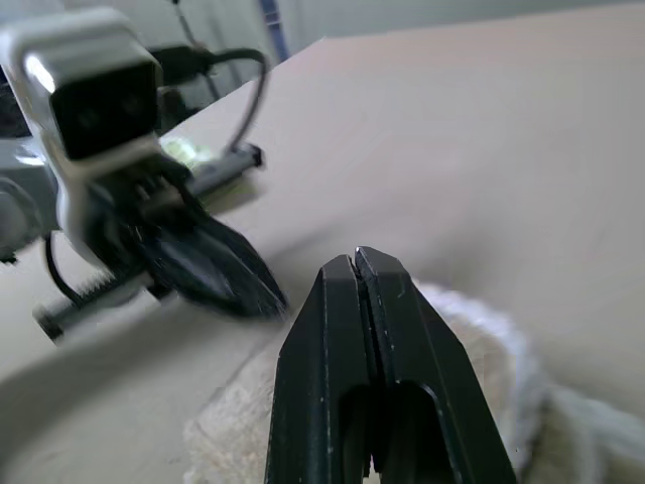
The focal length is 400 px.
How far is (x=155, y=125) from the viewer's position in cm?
17.6

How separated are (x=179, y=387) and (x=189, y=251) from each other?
0.406 feet

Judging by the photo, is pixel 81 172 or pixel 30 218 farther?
pixel 30 218

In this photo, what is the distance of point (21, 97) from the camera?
0.14m

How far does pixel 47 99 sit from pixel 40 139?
0.03 meters

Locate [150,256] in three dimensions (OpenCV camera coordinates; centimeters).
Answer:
(-6.9, 0.6, 16.4)

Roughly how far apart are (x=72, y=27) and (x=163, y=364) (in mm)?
193

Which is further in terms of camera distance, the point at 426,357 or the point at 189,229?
the point at 189,229

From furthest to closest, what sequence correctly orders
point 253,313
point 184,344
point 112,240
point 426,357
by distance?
point 184,344
point 112,240
point 253,313
point 426,357

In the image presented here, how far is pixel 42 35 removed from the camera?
0.14 metres

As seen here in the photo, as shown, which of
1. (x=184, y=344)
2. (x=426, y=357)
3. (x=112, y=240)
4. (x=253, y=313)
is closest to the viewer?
(x=426, y=357)

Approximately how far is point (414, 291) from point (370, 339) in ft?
0.04

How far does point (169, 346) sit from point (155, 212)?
0.13 meters

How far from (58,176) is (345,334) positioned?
159mm

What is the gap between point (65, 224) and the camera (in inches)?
7.11

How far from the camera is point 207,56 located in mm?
197

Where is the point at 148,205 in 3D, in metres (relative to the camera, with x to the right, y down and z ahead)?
(-0.071, -0.015, 0.165)

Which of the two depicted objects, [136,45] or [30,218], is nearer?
[136,45]

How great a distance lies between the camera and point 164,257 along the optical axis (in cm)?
15.7

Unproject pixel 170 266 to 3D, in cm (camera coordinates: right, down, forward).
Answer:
(-5.7, 1.0, 15.4)

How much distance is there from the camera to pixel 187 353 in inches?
10.03

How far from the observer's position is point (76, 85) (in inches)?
5.42

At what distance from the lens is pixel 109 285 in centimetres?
18.3
